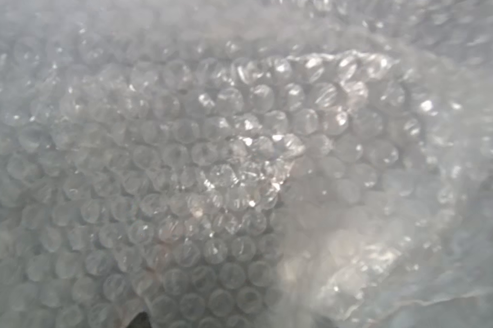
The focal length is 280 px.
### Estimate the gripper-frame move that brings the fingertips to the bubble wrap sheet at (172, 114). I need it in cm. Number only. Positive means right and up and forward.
[-2.2, +5.5, +4.0]

